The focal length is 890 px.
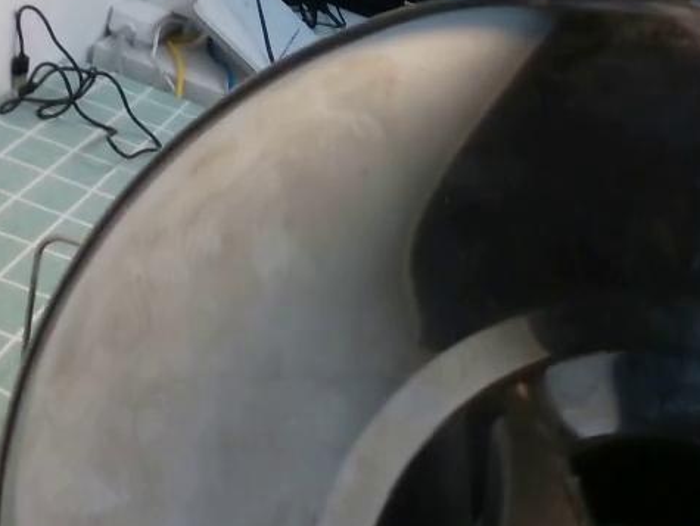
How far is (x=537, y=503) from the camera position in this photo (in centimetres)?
9.0

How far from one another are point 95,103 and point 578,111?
0.784 m

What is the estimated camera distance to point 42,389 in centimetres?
13.9

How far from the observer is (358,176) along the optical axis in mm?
151

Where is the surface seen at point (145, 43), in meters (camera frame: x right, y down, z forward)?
(-0.221, -0.237, 0.963)

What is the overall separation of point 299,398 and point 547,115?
0.209 feet

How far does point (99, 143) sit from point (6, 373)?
304mm

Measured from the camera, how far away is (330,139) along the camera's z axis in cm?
14.9

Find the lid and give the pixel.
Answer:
[311, 346]

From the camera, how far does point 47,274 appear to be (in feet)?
2.155

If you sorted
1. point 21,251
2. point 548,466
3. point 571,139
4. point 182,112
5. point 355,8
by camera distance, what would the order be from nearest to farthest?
point 548,466
point 571,139
point 21,251
point 182,112
point 355,8

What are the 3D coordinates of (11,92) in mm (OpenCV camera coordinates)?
(-302, -153, 796)

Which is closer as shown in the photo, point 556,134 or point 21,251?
point 556,134

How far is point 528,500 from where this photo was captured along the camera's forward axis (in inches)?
3.55

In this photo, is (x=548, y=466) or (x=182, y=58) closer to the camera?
(x=548, y=466)

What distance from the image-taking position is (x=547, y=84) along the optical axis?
15.1cm

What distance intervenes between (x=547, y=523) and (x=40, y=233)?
65.5 cm

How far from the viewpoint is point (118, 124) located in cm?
84.8
